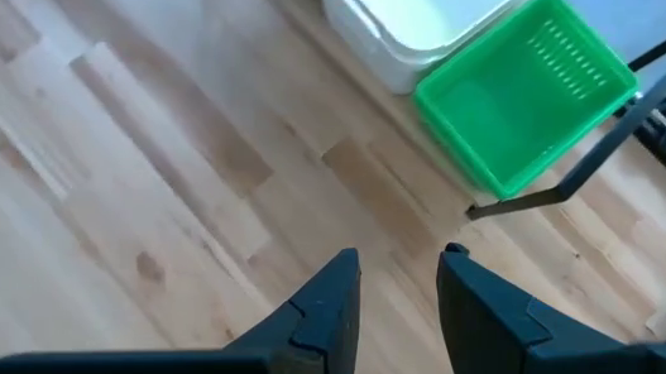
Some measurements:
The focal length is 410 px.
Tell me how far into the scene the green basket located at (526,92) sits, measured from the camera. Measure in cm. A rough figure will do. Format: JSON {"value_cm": 38}
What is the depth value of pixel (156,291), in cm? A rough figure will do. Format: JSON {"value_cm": 40}
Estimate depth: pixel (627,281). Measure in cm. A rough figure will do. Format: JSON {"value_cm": 40}
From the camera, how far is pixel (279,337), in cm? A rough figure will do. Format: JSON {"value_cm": 6}
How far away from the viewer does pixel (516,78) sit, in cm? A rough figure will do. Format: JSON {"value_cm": 38}
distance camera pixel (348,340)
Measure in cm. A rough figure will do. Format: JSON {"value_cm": 8}
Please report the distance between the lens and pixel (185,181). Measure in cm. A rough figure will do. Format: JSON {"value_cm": 43}
